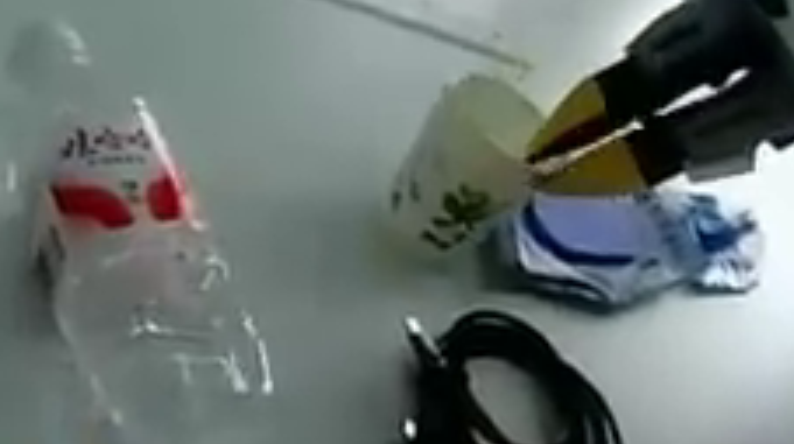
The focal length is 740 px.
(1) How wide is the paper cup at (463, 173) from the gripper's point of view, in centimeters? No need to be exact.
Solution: 6 centimeters.
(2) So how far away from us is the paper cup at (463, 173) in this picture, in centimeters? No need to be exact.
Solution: 34 centimeters.
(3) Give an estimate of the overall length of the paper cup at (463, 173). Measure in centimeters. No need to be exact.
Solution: 9 centimeters.
